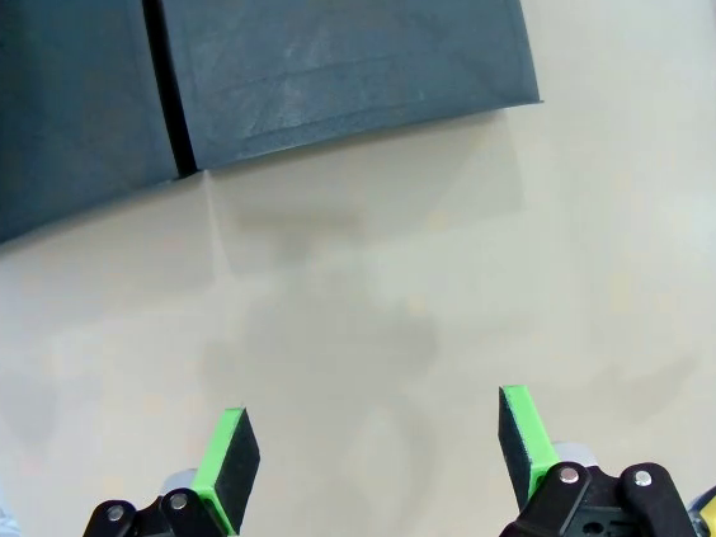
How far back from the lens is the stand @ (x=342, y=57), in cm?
The range from the camera to the stand @ (x=342, y=57) is 24.3 centimeters.
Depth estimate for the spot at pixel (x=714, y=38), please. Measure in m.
From where the picture was taken, the spot at pixel (x=714, y=38) is about 0.351 meters away.
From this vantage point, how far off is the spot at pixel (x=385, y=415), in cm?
The distance between the lens and the spot at pixel (x=385, y=415) is 32.0 centimeters.
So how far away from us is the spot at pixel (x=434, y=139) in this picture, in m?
The range from the camera to the spot at pixel (x=434, y=139) is 0.321 meters.
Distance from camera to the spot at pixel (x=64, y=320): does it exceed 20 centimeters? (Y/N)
Y.
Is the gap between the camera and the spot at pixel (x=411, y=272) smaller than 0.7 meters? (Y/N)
Y.
